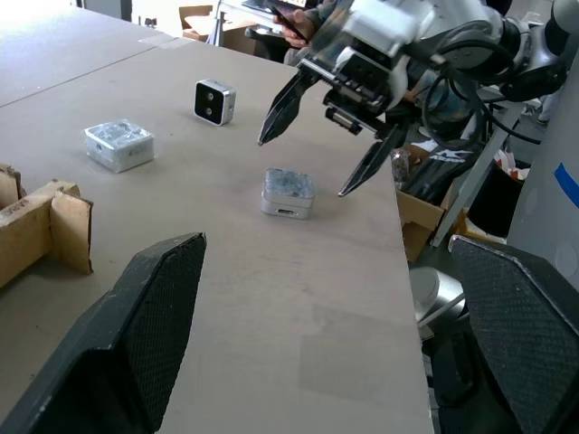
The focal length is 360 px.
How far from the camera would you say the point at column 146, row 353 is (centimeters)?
approx. 6.5 cm
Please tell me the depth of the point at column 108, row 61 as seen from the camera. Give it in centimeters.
approx. 46.3 cm
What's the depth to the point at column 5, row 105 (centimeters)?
approx. 31.8 cm
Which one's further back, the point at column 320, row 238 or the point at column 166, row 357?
the point at column 320, row 238
